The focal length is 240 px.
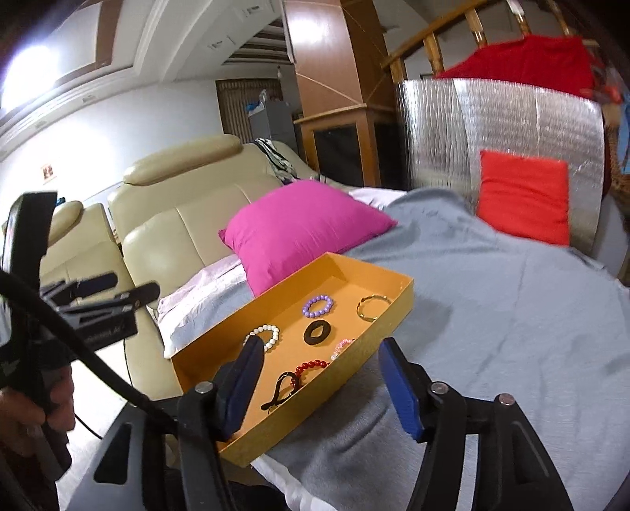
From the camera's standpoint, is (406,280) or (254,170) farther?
(254,170)

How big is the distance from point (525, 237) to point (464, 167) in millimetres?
453

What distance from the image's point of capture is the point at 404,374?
0.088m

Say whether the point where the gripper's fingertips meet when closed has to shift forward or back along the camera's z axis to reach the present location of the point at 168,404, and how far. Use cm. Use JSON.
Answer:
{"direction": "back", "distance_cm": 5.9}

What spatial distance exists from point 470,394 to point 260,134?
462.8 cm

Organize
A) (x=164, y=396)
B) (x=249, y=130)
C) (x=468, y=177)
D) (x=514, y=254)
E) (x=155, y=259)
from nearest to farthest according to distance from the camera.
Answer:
(x=164, y=396), (x=514, y=254), (x=155, y=259), (x=468, y=177), (x=249, y=130)

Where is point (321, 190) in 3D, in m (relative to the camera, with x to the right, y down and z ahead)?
(0.008, -0.239, 0.652)

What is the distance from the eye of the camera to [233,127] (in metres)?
3.691

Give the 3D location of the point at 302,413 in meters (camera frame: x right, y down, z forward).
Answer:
(-0.020, 0.168, 0.259)

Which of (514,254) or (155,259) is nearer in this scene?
(514,254)

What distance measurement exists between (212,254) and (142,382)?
0.443 meters

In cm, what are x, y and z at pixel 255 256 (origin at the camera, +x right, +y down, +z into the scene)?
(-13.9, -4.3, 51.7)

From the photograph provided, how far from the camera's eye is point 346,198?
62.7 cm

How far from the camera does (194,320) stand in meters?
0.489

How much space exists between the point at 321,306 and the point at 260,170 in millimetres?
775

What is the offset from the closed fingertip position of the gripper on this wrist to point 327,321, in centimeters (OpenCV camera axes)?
(1.4, 4.1, 27.4)

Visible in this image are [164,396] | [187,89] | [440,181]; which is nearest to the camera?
[164,396]

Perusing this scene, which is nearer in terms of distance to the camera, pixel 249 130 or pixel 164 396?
pixel 164 396

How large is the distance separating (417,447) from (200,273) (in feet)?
2.226

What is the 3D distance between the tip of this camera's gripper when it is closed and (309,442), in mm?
197

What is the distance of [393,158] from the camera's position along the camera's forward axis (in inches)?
41.38

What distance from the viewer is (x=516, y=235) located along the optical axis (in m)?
0.621

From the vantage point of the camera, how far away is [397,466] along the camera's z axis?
7.45 inches

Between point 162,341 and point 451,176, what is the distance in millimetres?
1286

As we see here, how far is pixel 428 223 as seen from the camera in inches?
25.03

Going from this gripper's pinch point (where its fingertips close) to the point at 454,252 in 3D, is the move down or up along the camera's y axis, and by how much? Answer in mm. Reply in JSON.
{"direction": "up", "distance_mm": 93}

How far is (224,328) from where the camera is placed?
375 millimetres
